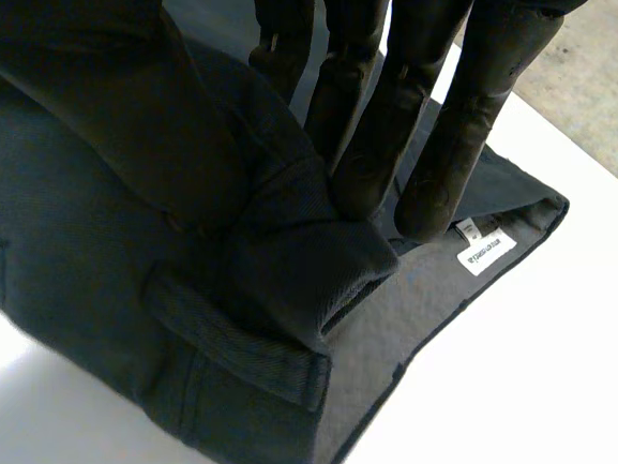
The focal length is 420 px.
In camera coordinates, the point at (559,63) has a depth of 23 inches.
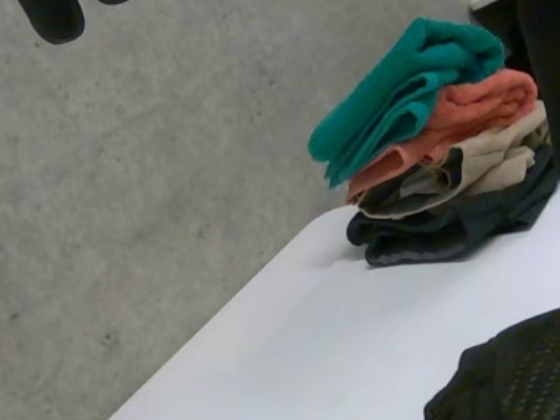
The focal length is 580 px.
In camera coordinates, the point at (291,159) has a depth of 40 inches.
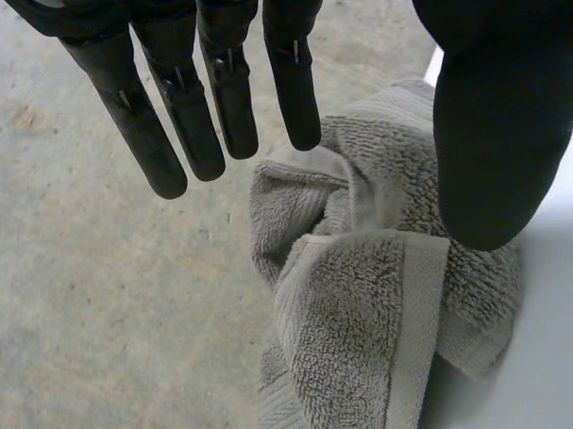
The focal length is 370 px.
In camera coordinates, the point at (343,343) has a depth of 6 inches.
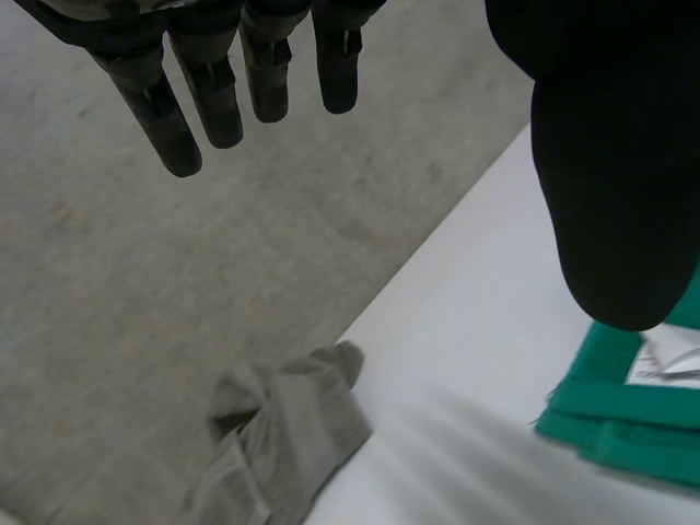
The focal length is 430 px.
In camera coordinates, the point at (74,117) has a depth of 23 inches.
